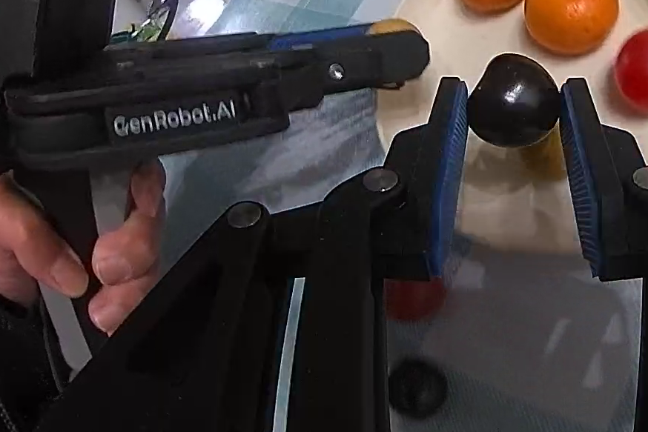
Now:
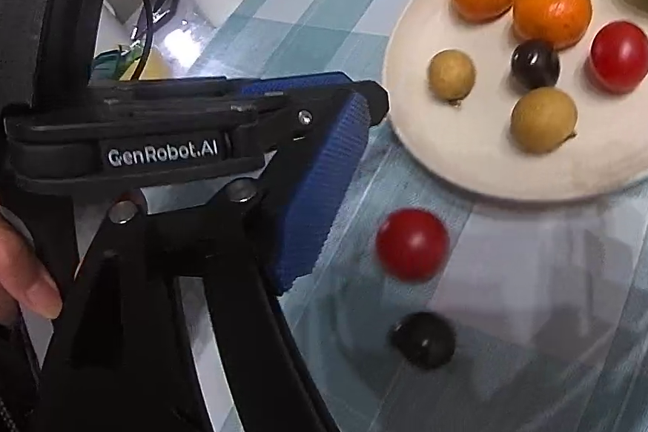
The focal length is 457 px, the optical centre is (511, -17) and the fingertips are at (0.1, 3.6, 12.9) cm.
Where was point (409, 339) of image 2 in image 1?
[396, 388]
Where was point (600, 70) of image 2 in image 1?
[627, 87]
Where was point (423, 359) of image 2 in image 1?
[412, 408]
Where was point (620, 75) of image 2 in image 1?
out of view
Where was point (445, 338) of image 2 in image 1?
[435, 387]
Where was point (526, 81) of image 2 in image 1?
[536, 96]
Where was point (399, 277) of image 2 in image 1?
[395, 315]
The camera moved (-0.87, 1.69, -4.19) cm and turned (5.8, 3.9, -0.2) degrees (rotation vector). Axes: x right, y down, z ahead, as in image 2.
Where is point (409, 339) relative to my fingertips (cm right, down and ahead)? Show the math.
Match in image 1: (396, 388)
Lens distortion: too large to triangulate
Depth ≈ 13.4 cm
Right of the camera ≈ -4.0 cm
Down from the camera ≈ 13.9 cm
From the fingertips = (right, down, depth) - fingertips = (-4.0, 13.9, 13.4) - (0.1, 3.6, 12.9) = (-4.1, 10.3, 0.5) cm
Between the fingers? no
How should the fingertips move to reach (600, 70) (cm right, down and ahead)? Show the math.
Match in image 1: (627, 87)
Lens distortion: small
Without the rotation = (627, 87) rotated by (-5.8, -3.9, 0.2) degrees = (597, 135)
Disparity in y = 135 - 70 = 65 px
Pixels from centre = 135 - (-17) = 152 px
Depth = (focal length * move down - pixels from centre * move ahead) / disparity = (457 * 1.69 - 152 * (-4.19)) / 65 = (772.33 - (-636.88)) / 65 = 1409.21 / 65 = 21.7 cm
Right of the camera = (x - centre x) * depth / focal length = (600 - 511) * 21.7 / 457 = 4.2 cm
Down from the camera = (y - centre y) * depth / focal length = (70 - (-17)) * 21.7 / 457 = 4.1 cm
From the fingertips = (right, down, depth) - fingertips = (4.2, 4.1, 21.7) - (0.1, 3.6, 12.9) = (4.1, 0.5, 8.8) cm
Between the fingers? no
